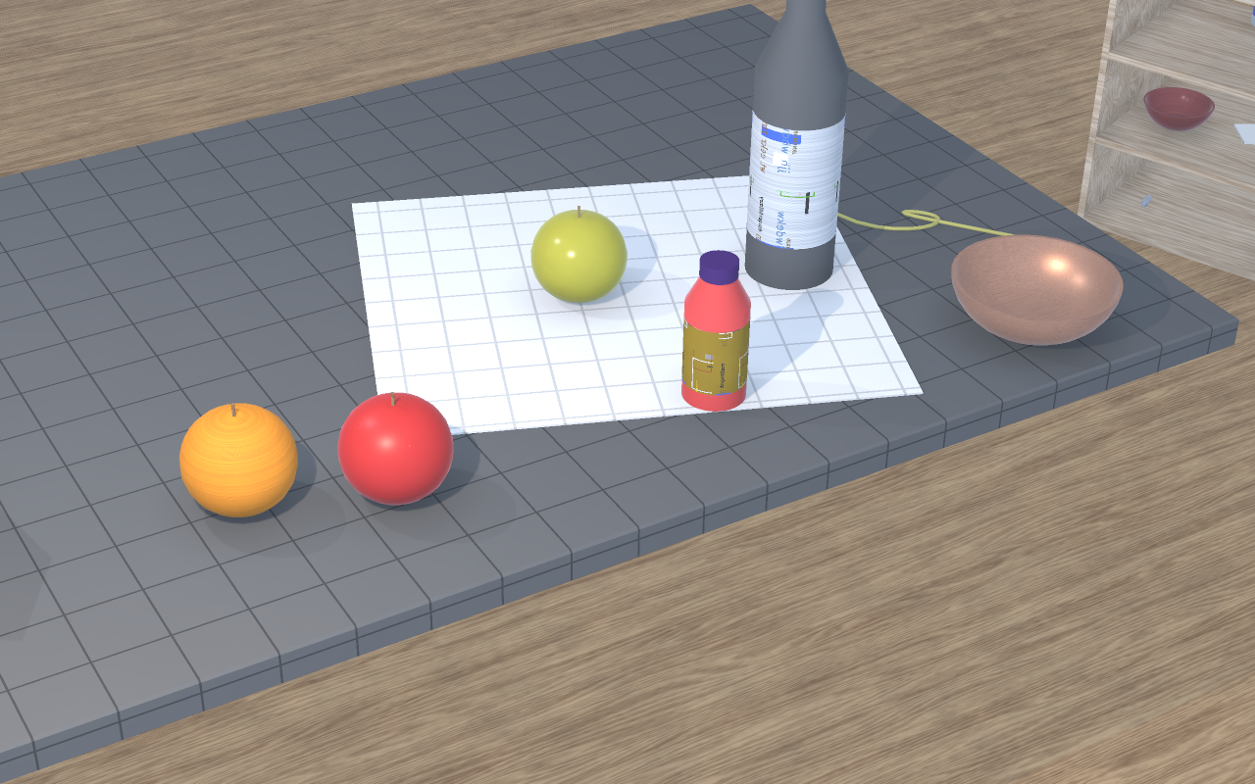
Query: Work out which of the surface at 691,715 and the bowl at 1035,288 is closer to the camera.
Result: bowl at 1035,288
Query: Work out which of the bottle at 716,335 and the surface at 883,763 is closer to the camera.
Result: bottle at 716,335
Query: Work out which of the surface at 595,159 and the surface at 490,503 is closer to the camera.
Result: surface at 490,503
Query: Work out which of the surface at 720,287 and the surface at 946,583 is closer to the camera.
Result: surface at 720,287
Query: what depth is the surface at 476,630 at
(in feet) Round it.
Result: 8
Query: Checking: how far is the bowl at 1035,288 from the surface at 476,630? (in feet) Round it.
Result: 3
